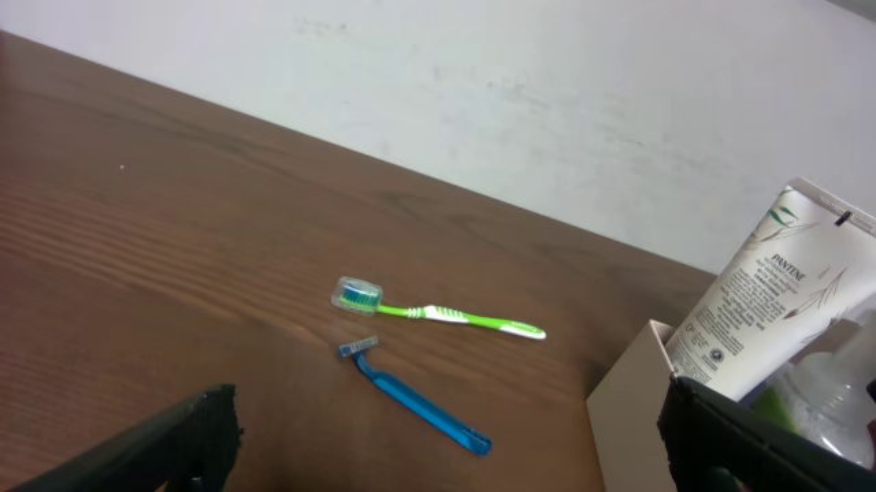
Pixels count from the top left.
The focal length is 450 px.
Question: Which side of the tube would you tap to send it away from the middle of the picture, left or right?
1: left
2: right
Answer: 1

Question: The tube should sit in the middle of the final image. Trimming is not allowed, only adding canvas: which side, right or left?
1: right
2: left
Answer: 1

